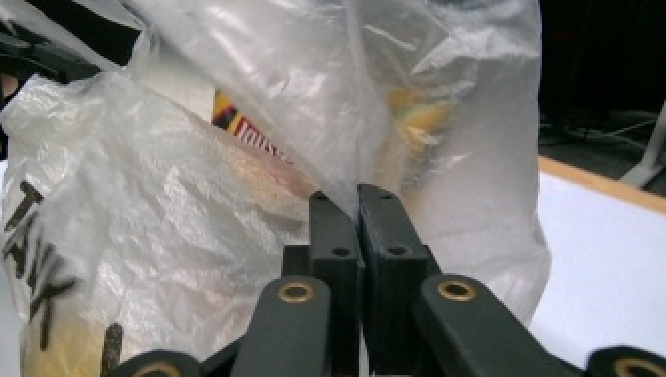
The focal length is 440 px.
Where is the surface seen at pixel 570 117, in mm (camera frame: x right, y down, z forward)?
(1033, -310, 1937)

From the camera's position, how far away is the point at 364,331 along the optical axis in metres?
0.084

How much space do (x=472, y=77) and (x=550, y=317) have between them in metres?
0.241

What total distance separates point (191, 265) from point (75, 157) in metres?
0.075

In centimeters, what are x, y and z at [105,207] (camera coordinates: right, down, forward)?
(-8.3, 0.7, 15.5)

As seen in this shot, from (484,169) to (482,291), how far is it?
0.094 m

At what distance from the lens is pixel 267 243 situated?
5.31 inches

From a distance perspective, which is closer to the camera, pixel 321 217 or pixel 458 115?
pixel 321 217

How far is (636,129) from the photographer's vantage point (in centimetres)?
179.2

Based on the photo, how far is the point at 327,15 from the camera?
119 mm

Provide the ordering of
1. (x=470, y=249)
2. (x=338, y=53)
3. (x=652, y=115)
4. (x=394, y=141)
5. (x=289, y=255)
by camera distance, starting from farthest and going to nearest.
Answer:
(x=652, y=115) > (x=470, y=249) > (x=394, y=141) > (x=338, y=53) > (x=289, y=255)

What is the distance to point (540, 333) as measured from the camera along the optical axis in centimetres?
30.2

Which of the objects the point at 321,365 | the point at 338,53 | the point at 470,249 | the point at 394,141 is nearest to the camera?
the point at 321,365

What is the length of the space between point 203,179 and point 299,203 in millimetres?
36

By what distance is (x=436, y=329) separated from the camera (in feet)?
0.213

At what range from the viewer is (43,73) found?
238 mm

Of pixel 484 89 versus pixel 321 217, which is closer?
pixel 321 217

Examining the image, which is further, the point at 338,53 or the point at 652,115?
the point at 652,115

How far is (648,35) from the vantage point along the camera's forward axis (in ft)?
5.532

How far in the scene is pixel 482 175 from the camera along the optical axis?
157 mm

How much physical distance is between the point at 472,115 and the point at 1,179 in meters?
0.586

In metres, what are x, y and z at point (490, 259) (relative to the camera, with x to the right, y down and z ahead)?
(0.058, 0.026, 0.164)

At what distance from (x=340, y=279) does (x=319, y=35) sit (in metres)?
0.070
